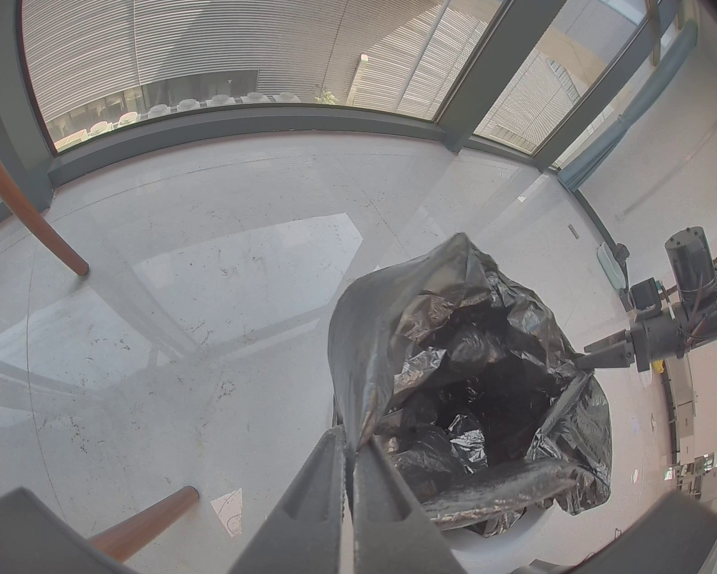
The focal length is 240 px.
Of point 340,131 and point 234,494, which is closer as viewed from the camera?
point 234,494

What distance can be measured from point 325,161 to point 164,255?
494 millimetres

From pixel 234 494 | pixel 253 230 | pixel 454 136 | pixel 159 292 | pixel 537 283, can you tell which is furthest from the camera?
pixel 454 136

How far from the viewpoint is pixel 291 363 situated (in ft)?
1.130

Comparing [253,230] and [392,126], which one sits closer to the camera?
[253,230]

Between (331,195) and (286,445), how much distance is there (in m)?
0.538

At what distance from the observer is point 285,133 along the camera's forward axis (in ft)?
2.167

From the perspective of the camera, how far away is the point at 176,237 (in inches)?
14.62

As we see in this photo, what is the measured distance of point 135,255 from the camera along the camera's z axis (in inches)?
12.74

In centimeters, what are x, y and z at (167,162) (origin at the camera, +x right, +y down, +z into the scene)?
(-46.7, -32.7, 45.3)

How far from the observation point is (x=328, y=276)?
45.0cm

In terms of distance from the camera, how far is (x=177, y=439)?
23.0cm

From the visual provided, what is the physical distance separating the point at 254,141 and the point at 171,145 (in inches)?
8.99

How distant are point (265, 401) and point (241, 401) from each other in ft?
0.115

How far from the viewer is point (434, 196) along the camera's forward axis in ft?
2.494

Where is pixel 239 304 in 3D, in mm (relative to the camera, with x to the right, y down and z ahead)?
(-193, 26, 359)

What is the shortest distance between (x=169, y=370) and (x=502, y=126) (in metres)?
1.870

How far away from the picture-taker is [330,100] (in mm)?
688

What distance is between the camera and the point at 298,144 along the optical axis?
2.139 ft

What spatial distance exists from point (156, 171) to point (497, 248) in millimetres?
1006

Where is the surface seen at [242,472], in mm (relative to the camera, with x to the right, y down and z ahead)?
(-154, 249, 241)

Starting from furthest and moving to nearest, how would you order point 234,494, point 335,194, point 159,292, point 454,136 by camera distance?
point 454,136 > point 335,194 > point 159,292 > point 234,494

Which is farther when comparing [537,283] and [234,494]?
[537,283]
